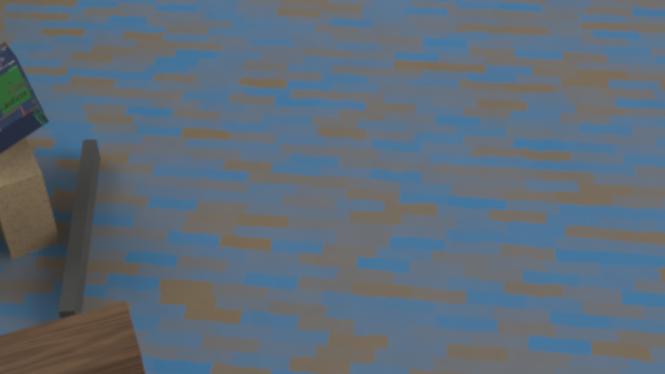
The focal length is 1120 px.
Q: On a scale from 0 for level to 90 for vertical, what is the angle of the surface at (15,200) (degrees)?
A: 90
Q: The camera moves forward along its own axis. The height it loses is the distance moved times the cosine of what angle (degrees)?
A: 46
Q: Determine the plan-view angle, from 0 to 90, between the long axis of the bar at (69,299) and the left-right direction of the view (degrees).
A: 86
